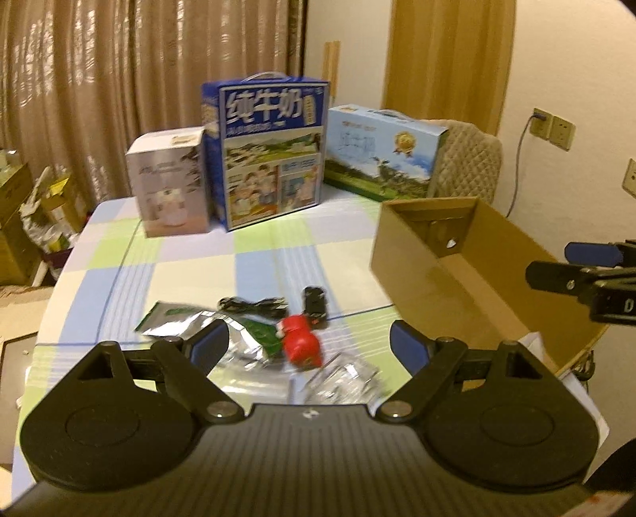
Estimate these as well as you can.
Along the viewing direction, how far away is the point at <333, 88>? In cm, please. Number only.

96.1

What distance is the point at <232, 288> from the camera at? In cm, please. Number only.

44.1

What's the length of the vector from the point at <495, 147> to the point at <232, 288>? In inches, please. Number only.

37.0

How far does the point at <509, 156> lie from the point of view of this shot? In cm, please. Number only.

83.0

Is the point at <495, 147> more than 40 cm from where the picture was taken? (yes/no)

Yes.

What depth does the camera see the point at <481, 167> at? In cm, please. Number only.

84.4

